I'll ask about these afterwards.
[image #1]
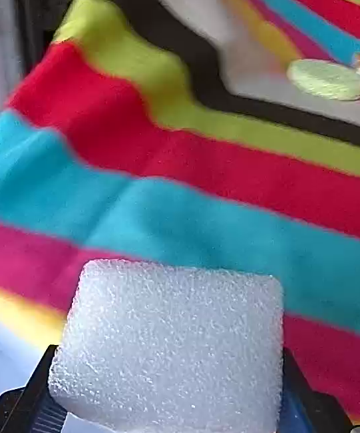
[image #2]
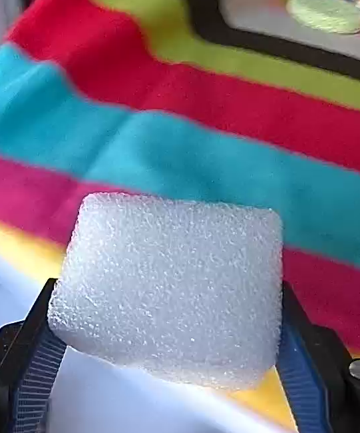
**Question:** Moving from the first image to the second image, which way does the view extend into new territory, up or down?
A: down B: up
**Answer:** A

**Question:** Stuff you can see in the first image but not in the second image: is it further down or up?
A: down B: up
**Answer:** B

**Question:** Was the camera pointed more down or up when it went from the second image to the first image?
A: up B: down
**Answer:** A

